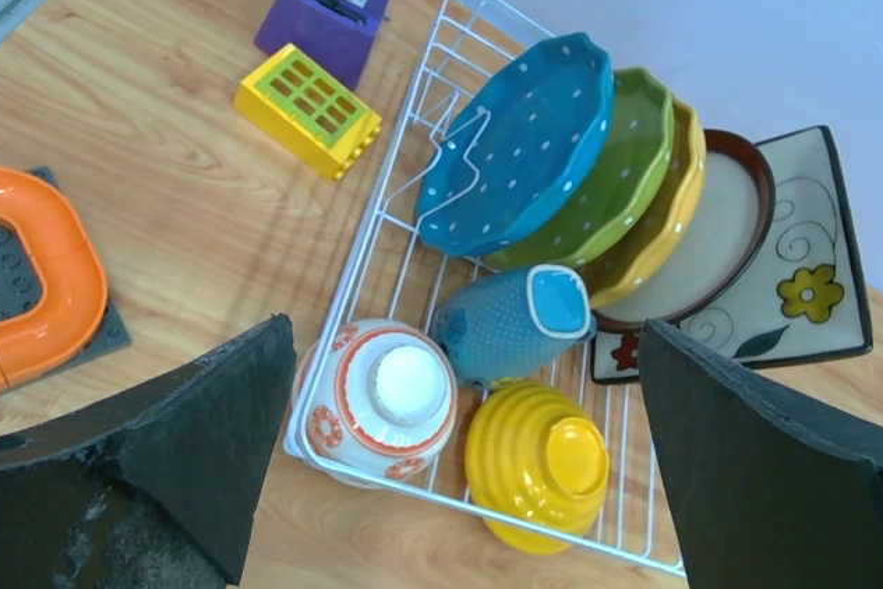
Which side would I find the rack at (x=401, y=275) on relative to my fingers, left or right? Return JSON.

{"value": "left"}

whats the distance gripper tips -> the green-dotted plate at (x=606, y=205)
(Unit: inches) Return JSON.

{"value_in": 11.5}

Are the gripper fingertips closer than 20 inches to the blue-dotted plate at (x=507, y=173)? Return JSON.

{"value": true}

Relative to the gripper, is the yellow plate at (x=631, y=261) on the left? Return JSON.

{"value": false}

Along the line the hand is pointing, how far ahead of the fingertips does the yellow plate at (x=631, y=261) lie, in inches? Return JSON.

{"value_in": 7.3}

